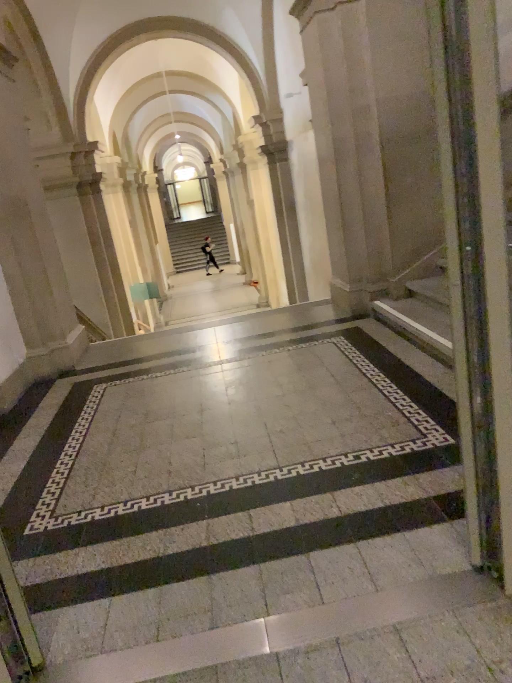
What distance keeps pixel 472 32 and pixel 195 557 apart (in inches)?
84.2

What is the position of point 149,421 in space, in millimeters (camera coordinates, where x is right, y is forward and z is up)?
(-731, 3932, -607)

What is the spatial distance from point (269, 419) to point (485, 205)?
235 centimetres

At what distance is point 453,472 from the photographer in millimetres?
2678

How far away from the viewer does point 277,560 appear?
7.51 ft

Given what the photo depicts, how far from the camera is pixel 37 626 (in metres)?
2.13

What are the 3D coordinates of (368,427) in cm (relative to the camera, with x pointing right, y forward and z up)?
(66, 331, -54)

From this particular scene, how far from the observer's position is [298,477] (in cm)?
289

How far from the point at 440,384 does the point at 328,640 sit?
85.1 inches

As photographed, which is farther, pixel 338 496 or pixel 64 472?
pixel 64 472

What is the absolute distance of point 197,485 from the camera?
2982 millimetres

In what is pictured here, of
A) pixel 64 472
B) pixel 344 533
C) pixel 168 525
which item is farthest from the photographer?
pixel 64 472

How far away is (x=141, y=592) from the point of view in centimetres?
224

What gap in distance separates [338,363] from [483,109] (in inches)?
121

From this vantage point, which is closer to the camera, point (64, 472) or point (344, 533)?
point (344, 533)

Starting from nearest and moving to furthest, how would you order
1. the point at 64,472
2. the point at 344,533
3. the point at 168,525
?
the point at 344,533 → the point at 168,525 → the point at 64,472

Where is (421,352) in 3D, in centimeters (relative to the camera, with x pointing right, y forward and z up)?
(125, 426, -14)

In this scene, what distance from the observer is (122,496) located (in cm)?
300

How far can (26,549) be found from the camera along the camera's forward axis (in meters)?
2.64

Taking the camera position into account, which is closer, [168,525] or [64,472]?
[168,525]

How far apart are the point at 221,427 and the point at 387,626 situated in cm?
193

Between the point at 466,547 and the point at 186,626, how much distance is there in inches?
41.6

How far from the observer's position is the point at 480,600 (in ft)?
6.29
